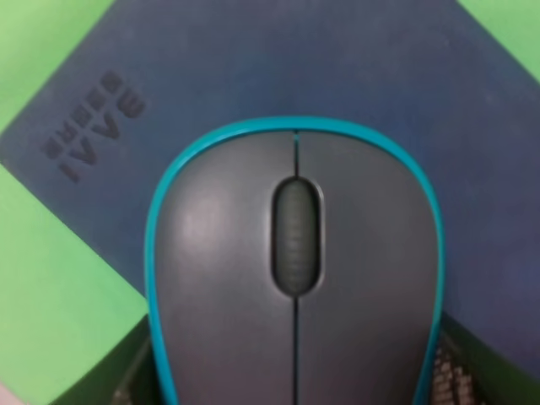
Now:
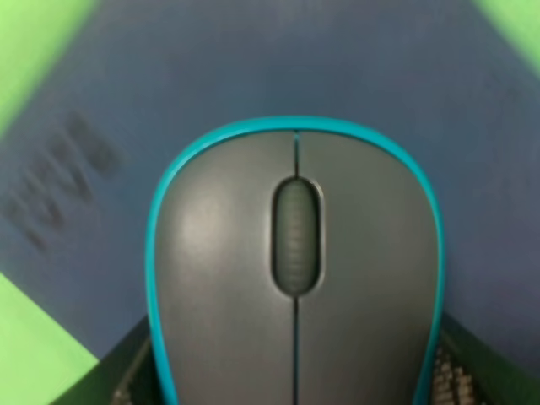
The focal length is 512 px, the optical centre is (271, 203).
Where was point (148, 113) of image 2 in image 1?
[170, 69]
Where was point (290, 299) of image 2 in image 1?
moved
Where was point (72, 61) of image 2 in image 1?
[108, 25]
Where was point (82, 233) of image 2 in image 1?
[112, 170]
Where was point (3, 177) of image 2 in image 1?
[47, 122]
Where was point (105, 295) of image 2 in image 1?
[130, 224]
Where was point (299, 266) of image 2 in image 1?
moved
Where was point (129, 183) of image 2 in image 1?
[152, 128]
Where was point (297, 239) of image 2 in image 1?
moved
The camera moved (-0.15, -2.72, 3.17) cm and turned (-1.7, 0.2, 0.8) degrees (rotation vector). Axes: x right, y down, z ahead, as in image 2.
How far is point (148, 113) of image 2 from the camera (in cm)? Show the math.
Same point in image 1: (170, 69)
Lens distortion: small
With the camera's turn undone = (170, 69) rotated by (1.7, -0.2, -0.8) degrees = (165, 54)
Disparity in y = 54 - 113 = -59 px
Pixels from centre = 54 - 203 = -149 px
Depth = (focal length · move down - pixels from centre · move ahead) / disparity = (512 · (-2.72) - (-149) · 3.17) / (-59) = (-1392.64 - (-472.33)) / (-59) = -920.31 / (-59) = 15.6 cm
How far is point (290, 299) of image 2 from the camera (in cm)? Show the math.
Same point in image 1: it moved, so can't triangulate
Depth ≈ 9.8 cm
